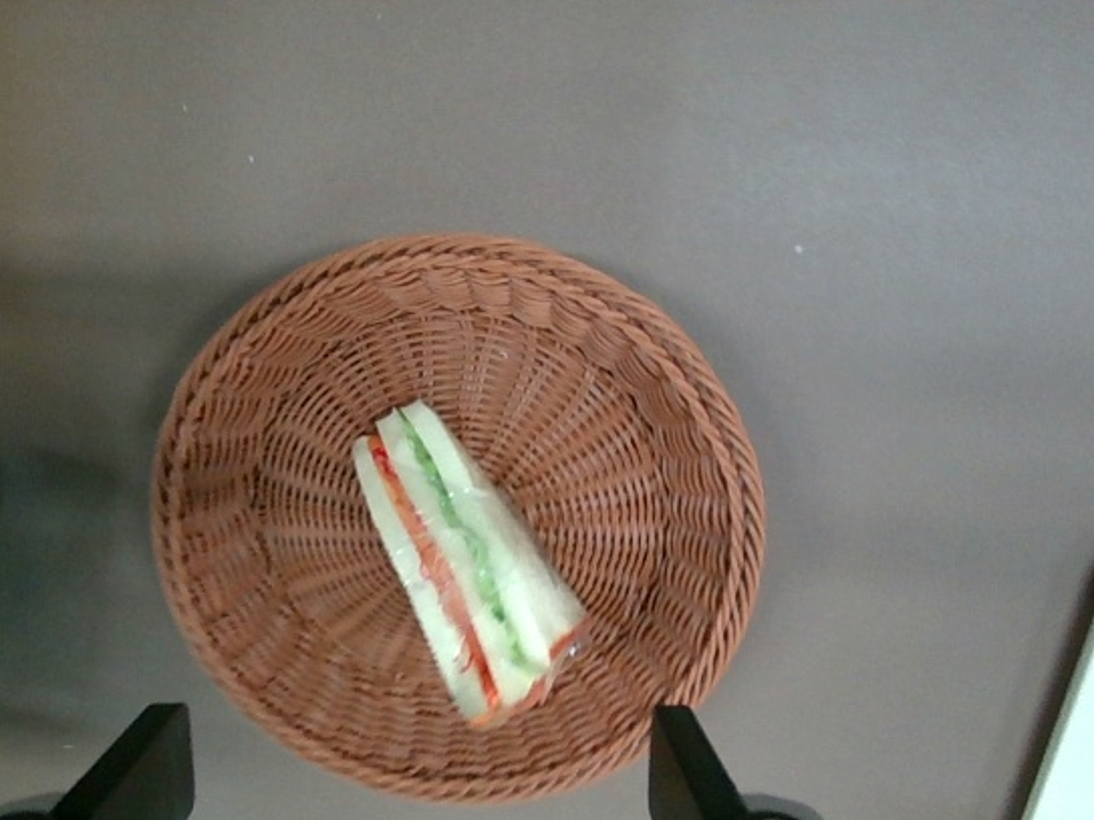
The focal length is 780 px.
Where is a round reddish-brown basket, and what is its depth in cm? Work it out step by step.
Position in the image: (641, 375)
Edge pixels: (152, 519), (764, 519)
Apparent size = 764 − 152 = 612 px
True size ≈ 28.9 cm
Distance = focal length × true size / apparent size = 780 × 28.9 / 612 = 36.8 cm
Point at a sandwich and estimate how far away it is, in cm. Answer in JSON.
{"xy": [468, 569], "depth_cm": 32.9}
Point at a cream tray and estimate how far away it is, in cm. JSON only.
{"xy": [1080, 780], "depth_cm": 44.3}
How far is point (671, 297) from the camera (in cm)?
38.2
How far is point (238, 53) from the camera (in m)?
0.362
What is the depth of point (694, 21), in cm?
34.6
